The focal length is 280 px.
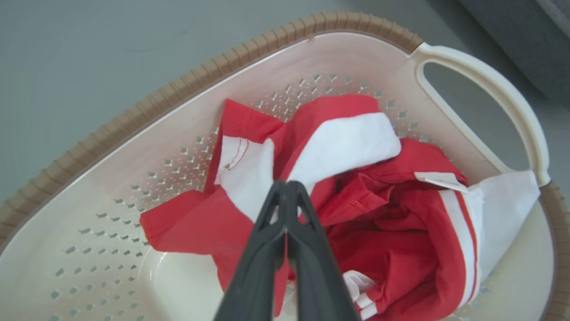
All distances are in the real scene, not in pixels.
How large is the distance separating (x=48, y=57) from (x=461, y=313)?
457 millimetres

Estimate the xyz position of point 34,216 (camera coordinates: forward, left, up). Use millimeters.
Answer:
(120, 115, -25)

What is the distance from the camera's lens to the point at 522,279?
163 millimetres

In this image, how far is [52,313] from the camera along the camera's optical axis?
0.458ft

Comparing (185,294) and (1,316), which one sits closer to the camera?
(1,316)

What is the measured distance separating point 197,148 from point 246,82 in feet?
0.186

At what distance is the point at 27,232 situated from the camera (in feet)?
0.398

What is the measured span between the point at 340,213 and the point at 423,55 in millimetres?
118

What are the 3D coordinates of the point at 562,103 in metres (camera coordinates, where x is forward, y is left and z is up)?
(0.305, -0.320, 0.066)

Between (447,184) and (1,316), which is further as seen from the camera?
(447,184)

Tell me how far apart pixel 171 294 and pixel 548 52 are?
1.485 ft

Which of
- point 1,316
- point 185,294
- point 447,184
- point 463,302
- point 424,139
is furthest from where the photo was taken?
point 185,294

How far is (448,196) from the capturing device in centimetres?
17.9

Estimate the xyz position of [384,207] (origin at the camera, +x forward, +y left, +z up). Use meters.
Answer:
(0.210, -0.077, -0.036)

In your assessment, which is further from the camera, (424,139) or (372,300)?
(424,139)

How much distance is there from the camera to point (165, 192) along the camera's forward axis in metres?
0.199

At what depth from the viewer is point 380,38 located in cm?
18.8

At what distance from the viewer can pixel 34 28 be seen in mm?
307

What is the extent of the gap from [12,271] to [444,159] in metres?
0.265

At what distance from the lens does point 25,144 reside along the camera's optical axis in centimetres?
27.4

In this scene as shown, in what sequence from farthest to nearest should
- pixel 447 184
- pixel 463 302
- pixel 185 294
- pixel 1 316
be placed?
1. pixel 185 294
2. pixel 447 184
3. pixel 463 302
4. pixel 1 316

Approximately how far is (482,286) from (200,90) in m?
0.222

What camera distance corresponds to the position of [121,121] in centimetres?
13.2
